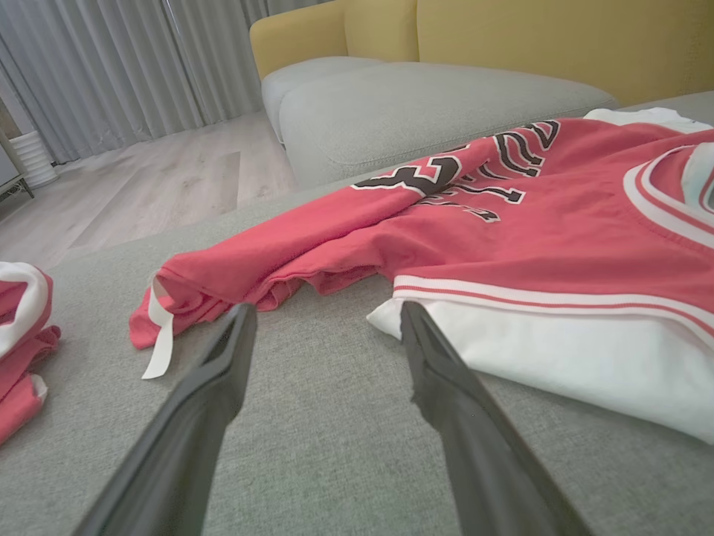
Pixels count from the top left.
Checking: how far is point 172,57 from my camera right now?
303.7 cm.
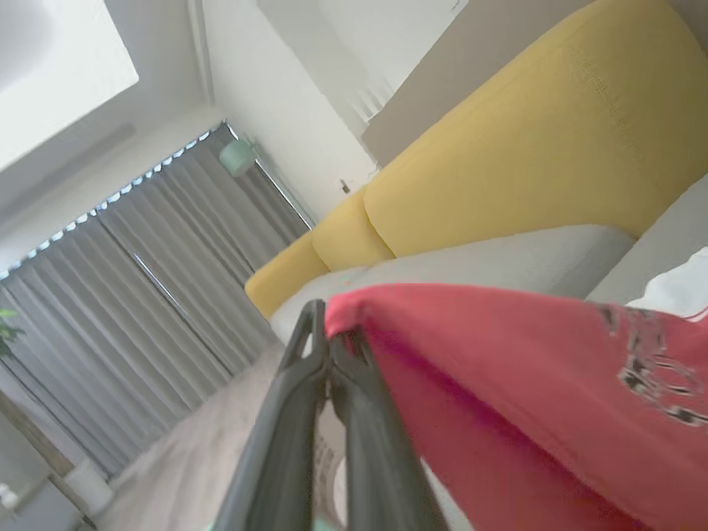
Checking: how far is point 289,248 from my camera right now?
287.2 cm.
